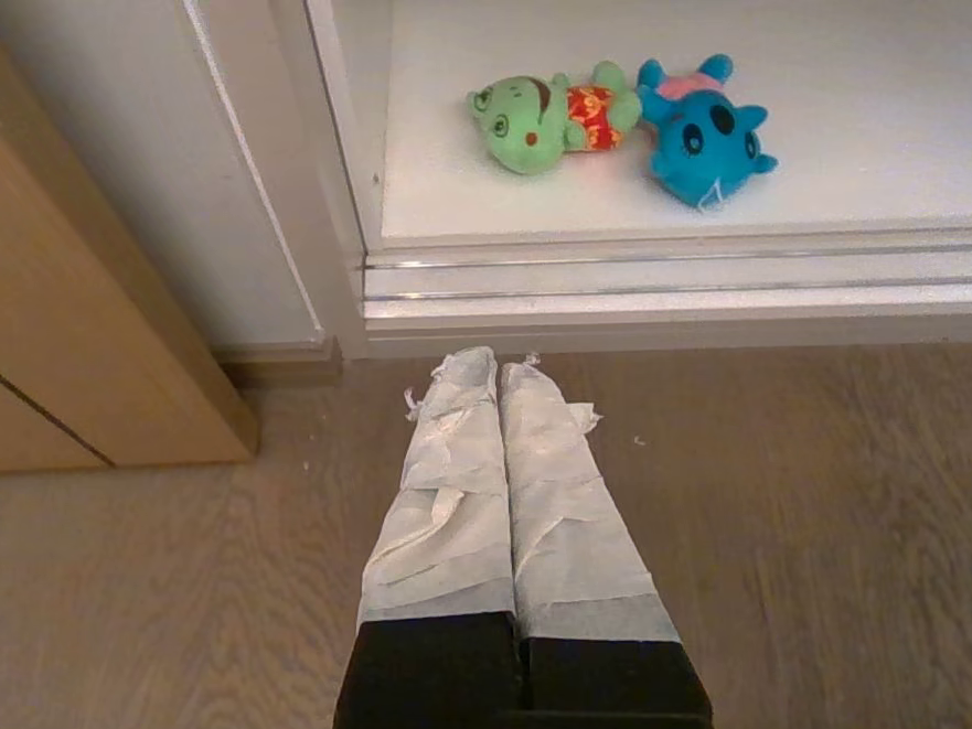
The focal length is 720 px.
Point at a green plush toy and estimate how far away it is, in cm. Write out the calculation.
Position in the image: (541, 119)
Opposite edges: (486, 137), (633, 89)
Span in the image = sqrt((633 - 486)^2 + (137 - 89)^2) = 155 px
True span ≈ 17.8 cm
Depth = focal length * true span / span in the image = 720 * 17.8 / 155 = 82.7 cm
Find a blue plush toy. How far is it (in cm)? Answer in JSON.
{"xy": [708, 158], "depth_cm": 74.4}
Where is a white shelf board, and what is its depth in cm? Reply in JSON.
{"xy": [914, 136], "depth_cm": 83.1}
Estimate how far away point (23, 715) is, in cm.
71.3
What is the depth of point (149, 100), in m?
0.490
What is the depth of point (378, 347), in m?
0.835
